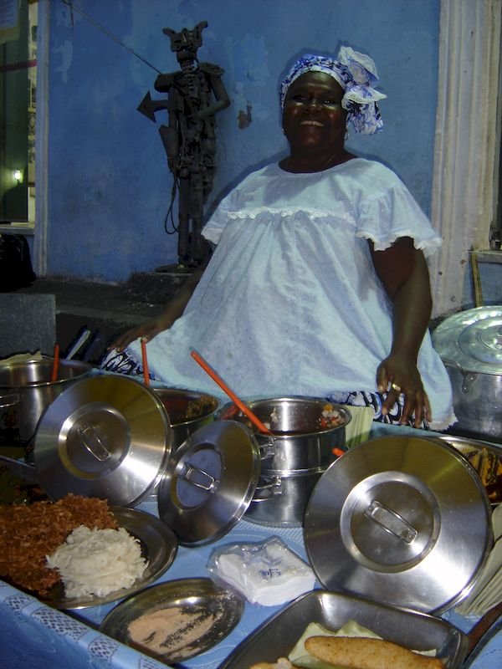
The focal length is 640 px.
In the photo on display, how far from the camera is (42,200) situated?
5.52 meters

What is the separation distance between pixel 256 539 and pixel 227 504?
0.61ft

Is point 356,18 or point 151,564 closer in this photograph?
point 151,564

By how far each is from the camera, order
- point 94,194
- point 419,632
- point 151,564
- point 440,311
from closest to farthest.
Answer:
point 419,632
point 151,564
point 440,311
point 94,194

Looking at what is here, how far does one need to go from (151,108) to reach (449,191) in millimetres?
2237

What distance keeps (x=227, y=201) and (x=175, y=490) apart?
4.83 ft

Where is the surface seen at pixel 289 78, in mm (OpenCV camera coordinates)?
(145, -954, 2377)

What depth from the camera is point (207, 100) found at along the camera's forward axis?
159 inches

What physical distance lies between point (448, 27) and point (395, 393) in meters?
2.14

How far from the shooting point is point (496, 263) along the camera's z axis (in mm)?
3191

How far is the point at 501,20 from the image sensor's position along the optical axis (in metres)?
3.22

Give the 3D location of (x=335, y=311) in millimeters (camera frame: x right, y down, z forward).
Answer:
(296, -81, 2250)

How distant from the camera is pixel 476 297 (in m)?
3.25

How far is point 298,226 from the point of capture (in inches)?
91.5

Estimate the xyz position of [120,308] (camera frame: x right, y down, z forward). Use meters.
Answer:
(-0.85, -0.17, 4.16)

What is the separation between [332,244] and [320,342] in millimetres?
355

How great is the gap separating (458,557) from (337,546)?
0.22m

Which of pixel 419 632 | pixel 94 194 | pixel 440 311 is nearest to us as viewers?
pixel 419 632

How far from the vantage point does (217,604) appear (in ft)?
3.84

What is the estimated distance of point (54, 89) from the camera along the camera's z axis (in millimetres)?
5348

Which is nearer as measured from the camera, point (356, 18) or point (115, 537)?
point (115, 537)

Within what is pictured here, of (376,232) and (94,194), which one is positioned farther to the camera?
(94,194)

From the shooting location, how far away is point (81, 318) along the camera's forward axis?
421cm
